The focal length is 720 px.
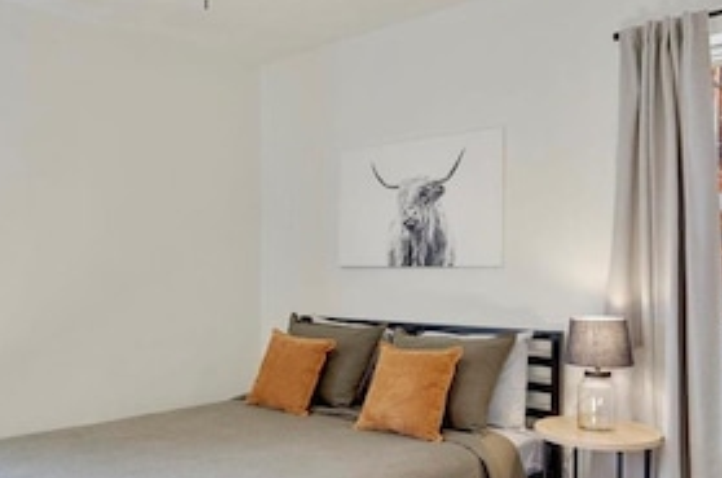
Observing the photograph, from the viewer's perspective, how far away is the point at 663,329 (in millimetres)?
3054

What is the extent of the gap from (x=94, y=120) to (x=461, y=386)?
94.1 inches

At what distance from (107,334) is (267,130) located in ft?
5.71

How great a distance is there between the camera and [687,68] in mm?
3059

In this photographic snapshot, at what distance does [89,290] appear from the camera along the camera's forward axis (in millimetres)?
3807

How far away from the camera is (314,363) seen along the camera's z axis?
3.67m

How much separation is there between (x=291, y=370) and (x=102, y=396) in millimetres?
1093

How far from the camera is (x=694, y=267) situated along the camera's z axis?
2.97 metres

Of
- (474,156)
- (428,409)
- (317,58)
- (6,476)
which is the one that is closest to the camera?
(6,476)

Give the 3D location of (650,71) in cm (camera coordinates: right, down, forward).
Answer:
(118, -68, 315)

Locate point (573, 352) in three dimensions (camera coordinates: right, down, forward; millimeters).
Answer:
(842, 468, 2973)

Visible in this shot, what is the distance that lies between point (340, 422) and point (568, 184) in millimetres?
1544

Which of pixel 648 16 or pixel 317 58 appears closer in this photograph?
pixel 648 16

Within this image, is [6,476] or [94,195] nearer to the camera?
[6,476]

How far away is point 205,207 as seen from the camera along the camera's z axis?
4.44m

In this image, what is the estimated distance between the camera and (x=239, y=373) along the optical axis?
4.60 metres

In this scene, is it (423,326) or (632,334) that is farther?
(423,326)

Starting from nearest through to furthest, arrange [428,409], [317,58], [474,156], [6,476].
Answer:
[6,476], [428,409], [474,156], [317,58]

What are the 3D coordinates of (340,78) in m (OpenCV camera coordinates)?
(-0.14, -0.95, 4.41)

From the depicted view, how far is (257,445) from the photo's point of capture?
2936 mm

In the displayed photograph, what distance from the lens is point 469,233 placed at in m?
3.80

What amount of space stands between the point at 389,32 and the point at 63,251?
217 centimetres

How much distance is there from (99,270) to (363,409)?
168cm
